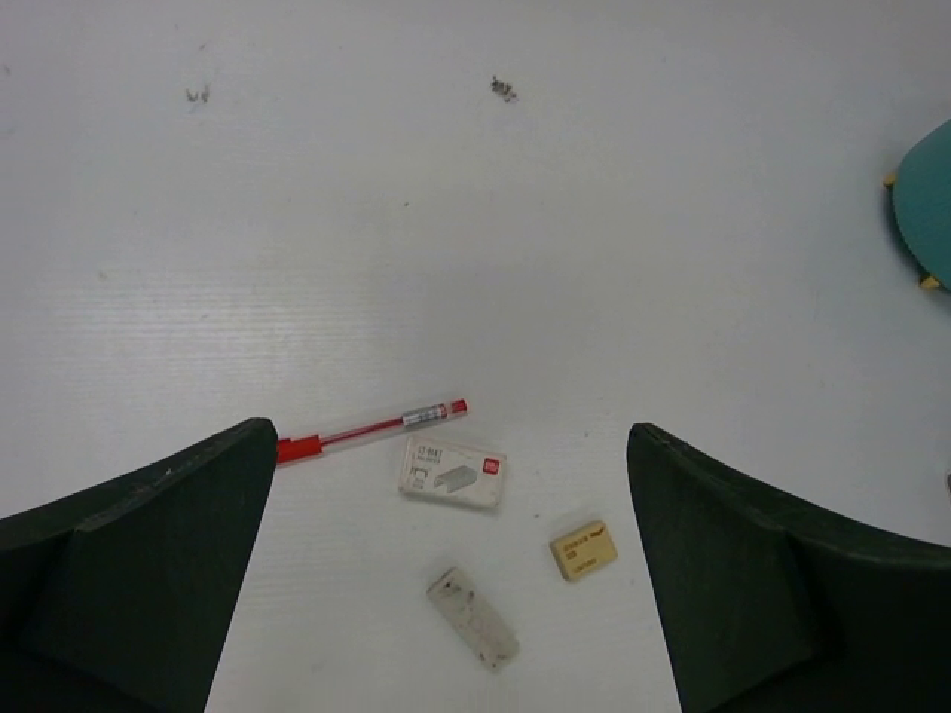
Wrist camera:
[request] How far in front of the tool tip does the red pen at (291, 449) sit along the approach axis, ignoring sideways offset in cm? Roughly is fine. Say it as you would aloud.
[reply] Eight centimetres.
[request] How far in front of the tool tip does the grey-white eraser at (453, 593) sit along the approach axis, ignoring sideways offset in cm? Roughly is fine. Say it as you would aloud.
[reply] Two centimetres.
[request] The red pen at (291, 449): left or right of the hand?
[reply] Left.
